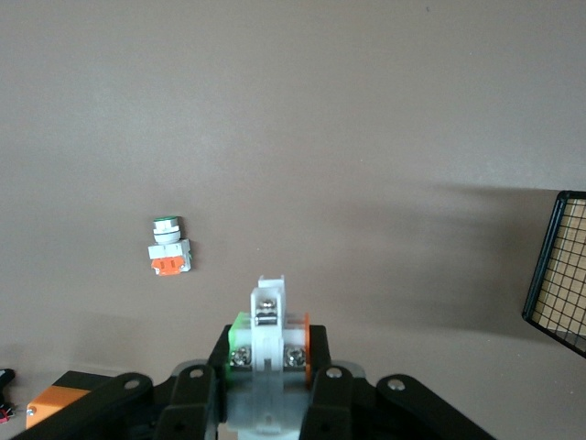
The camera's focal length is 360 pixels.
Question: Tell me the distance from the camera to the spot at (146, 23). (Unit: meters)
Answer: Approximately 0.377 meters

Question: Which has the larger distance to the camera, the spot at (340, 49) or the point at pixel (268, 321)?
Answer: The spot at (340, 49)

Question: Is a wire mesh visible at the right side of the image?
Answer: Yes, it is.

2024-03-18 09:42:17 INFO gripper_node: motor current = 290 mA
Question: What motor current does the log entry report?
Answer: 290 mA

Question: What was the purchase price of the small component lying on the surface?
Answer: The purchase price cannot be determined from the photograph.

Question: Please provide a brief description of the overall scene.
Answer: The photograph shows a plain greyish surface viewed from above, with a gripper mechanism at the bottom edge. A small white and orange component with a cylindrical top lies to the left of centre, and part of a black-framed mesh container is visible at the right edge.

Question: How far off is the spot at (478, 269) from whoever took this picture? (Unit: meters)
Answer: Approximately 0.414 meters

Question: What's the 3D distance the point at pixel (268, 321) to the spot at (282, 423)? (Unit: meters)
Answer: Approximately 0.035 meters

